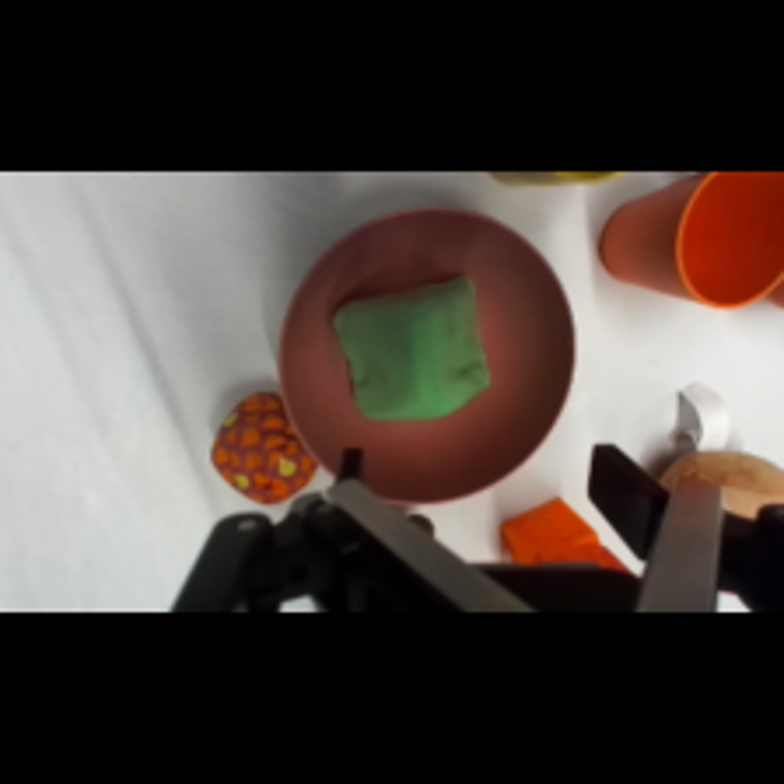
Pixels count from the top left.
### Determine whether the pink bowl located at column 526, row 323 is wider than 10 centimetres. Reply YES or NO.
YES

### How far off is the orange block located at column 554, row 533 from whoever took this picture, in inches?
Approx. 12.8 inches

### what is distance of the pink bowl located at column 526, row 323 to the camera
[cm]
Approx. 27.4 centimetres

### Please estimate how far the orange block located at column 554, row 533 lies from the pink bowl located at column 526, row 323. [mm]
Approx. 166 millimetres

